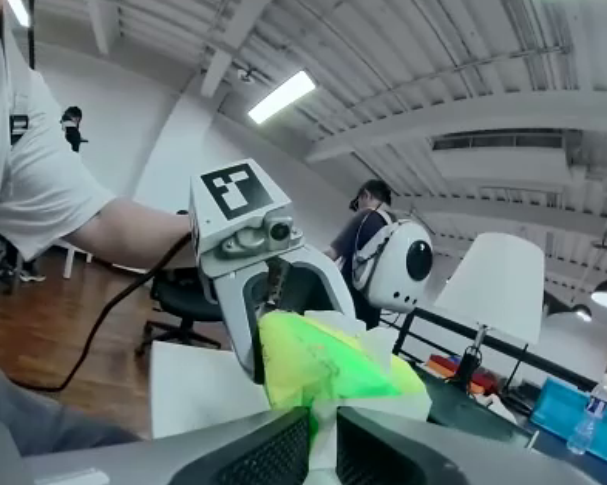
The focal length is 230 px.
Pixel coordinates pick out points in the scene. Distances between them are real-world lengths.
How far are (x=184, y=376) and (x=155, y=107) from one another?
404.5 centimetres

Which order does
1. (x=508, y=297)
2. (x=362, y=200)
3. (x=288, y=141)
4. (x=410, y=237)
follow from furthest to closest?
(x=288, y=141) > (x=362, y=200) > (x=410, y=237) > (x=508, y=297)

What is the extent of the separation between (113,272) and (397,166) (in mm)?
4425

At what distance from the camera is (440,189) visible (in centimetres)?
351.8

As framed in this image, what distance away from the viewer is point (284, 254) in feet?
0.743

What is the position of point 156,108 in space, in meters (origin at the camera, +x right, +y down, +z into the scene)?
(-2.094, -2.008, 3.018)

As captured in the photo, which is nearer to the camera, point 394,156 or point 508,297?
point 508,297

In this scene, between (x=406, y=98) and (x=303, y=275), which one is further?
(x=406, y=98)

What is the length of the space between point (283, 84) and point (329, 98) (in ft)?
3.116

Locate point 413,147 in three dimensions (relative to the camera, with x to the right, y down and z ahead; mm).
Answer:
(1409, -1305, 2904)

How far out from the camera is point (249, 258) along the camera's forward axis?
0.209 metres

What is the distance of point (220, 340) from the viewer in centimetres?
186.5

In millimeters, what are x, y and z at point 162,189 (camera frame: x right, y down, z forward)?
(-1949, -804, 3088)

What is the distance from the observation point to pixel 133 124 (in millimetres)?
2902

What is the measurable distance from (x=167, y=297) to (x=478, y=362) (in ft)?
5.349

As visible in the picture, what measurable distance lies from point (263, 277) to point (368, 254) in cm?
84.4

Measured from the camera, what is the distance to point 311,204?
4.177 metres

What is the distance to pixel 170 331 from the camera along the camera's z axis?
1.577m

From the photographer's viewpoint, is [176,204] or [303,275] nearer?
[303,275]

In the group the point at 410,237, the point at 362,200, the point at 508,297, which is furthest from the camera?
the point at 362,200

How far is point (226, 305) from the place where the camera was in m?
0.181

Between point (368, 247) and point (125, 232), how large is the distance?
89.4 cm

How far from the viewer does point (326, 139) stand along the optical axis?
3629 mm
